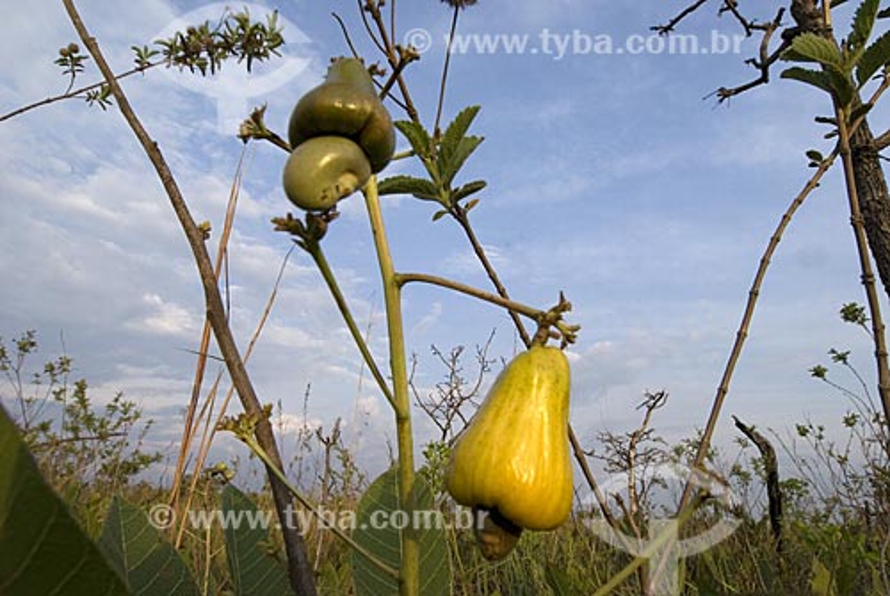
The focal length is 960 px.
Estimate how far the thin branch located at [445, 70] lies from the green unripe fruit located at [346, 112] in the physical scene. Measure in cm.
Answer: 33.3 cm
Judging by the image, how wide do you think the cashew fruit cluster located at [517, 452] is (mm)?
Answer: 40 mm
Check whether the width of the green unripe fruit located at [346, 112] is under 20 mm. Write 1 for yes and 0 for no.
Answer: 0
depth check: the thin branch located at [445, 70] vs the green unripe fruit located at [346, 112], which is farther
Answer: the thin branch
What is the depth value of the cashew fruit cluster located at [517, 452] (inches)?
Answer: 13.1 in
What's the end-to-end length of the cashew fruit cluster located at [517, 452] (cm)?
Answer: 7.6 cm
